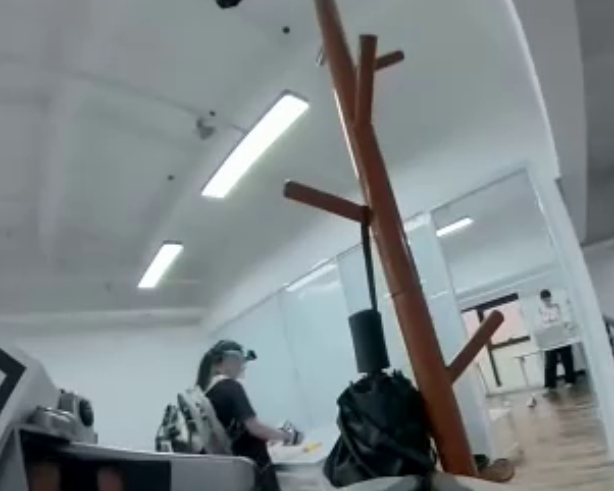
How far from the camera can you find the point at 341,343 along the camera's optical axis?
3.347 meters

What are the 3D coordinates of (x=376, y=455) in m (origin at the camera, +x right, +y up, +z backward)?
(0.049, -0.180, -0.222)

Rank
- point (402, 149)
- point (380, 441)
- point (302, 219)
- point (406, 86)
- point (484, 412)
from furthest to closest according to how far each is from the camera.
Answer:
point (302, 219) → point (402, 149) → point (406, 86) → point (484, 412) → point (380, 441)

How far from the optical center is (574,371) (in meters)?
3.244

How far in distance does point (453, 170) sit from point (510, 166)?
0.541 m

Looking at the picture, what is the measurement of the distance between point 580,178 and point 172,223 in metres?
4.447

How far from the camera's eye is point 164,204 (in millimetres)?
3805

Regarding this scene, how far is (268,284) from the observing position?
445.0 cm

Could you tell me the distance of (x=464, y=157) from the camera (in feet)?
8.620

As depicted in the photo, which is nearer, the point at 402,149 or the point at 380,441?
the point at 380,441

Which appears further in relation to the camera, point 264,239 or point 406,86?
point 264,239

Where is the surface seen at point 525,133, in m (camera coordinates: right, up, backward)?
(1.777, 1.094, -2.239)

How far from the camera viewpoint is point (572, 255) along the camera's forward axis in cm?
176.6

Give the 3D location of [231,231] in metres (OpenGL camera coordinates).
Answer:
(-1.006, 0.200, -4.396)

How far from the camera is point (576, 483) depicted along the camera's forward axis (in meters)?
1.182

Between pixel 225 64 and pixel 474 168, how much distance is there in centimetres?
219.4

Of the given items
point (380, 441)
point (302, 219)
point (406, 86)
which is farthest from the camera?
point (302, 219)

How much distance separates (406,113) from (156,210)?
2988 millimetres

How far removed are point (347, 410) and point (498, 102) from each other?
3.083 meters

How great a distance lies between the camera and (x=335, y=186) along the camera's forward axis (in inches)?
144.70

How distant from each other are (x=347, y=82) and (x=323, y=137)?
2.788m

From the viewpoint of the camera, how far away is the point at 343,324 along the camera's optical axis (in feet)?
11.041

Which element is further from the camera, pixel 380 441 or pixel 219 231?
pixel 219 231
